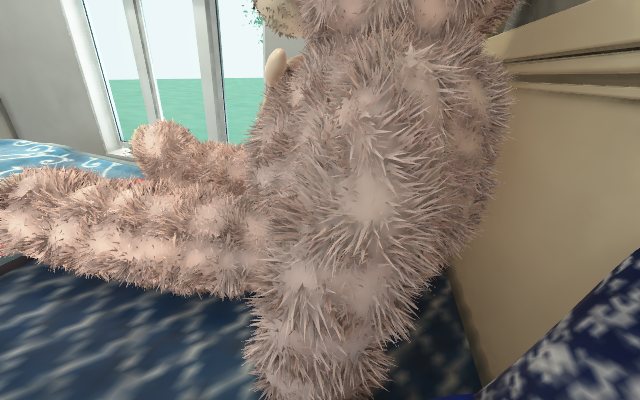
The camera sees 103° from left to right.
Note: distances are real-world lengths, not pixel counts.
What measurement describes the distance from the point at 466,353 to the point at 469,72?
474 mm

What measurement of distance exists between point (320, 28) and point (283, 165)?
215 millimetres

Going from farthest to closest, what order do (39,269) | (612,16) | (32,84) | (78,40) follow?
(32,84)
(78,40)
(39,269)
(612,16)

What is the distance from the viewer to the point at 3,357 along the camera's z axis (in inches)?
15.78

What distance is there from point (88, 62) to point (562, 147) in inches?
88.41

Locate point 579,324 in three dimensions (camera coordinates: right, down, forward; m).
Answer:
(0.200, 0.096, 0.197)

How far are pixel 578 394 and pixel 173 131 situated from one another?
98.8 cm

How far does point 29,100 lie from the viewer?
1.711 m

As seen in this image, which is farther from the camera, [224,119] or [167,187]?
[224,119]

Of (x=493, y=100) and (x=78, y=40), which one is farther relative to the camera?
(x=78, y=40)

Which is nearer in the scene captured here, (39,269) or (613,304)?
(613,304)

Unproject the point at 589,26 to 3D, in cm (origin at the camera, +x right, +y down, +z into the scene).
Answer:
(34.7, -22.4, 32.9)

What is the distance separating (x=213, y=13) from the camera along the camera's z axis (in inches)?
51.45

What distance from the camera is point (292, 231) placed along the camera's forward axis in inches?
10.15

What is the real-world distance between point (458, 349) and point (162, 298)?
586 millimetres

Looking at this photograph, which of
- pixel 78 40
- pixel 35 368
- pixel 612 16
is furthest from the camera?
pixel 78 40

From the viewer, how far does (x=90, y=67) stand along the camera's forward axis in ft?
5.131

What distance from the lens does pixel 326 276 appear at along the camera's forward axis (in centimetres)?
24.2

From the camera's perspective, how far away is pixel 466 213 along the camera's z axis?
416 millimetres

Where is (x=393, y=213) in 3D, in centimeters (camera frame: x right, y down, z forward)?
(6.5, 1.2, 22.7)

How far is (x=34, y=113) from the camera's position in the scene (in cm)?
175.0

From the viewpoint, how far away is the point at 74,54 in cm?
149.0

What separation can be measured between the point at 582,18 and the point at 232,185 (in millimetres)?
763
